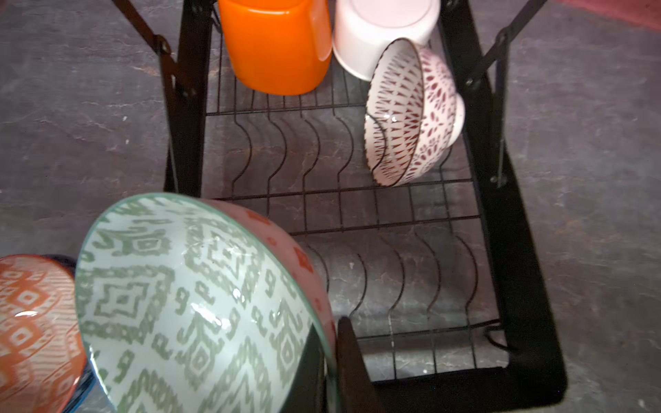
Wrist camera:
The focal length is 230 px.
Operator: Pulling the green-patterned bowl at [198, 319] toward the side edge of the photo it's farthest from: left or right?
Robot: right
Operator: Hooking the green-patterned bowl at [198, 319] and towing it leftward across the picture would take it which way, away from the centre or toward the centre?
Robot: away from the centre
